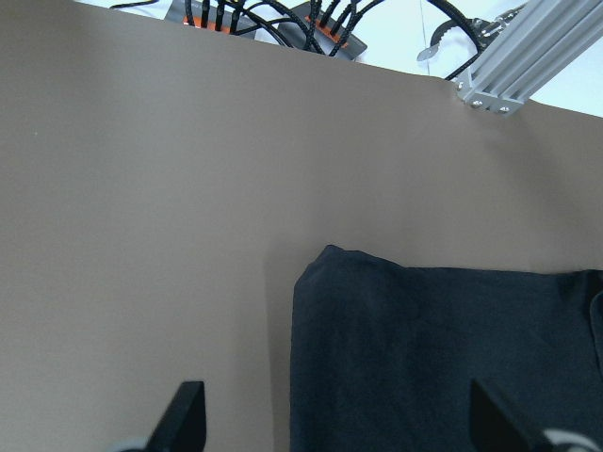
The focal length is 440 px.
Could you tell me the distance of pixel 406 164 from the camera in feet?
1.421

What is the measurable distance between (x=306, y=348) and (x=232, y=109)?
224 mm

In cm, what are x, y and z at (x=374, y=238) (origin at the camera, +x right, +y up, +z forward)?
(6.4, -1.0, 38.7)

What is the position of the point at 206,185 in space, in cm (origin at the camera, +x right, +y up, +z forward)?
(-7.9, 3.5, 36.3)

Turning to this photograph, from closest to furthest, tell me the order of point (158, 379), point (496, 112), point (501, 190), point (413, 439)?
1. point (158, 379)
2. point (413, 439)
3. point (501, 190)
4. point (496, 112)

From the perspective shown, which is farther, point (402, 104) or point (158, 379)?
point (402, 104)

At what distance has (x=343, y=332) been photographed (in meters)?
0.334

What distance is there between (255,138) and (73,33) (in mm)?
186

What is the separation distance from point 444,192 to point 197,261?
0.813ft

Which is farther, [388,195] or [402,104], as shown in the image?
[402,104]

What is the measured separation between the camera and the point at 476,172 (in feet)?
1.491

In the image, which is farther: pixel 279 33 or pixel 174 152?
pixel 279 33

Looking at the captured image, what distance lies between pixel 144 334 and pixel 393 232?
0.224m

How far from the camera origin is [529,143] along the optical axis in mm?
495

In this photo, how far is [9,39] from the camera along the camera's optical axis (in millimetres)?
368

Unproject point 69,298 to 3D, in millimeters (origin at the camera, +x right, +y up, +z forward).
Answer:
(-158, -48, 297)

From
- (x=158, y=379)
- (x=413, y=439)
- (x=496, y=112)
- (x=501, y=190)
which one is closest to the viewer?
(x=158, y=379)

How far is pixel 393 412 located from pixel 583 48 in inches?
14.29

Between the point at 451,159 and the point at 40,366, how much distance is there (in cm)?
39.8

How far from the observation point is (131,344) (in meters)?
0.295

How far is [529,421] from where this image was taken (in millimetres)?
115

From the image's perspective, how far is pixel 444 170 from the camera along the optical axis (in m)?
0.443

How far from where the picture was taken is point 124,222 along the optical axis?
331mm
